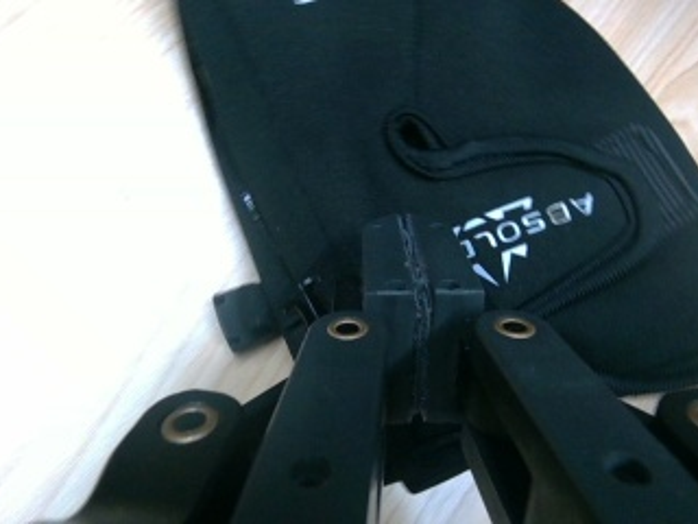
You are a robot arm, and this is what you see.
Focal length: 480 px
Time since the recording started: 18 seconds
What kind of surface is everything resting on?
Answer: Everything is resting on a light surface with a wood-grain look.
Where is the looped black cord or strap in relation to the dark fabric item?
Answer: The looped cord or strap is lying on top of the dark fabric item.
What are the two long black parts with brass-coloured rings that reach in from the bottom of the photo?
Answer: The gripper's fingers
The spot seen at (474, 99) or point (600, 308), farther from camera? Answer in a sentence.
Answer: The spot seen at (474, 99) is deeper.
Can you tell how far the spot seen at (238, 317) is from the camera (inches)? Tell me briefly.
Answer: 4.3in.
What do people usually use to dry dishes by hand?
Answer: A tea towel
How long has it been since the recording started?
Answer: It has been 18 seconds since the recording started.
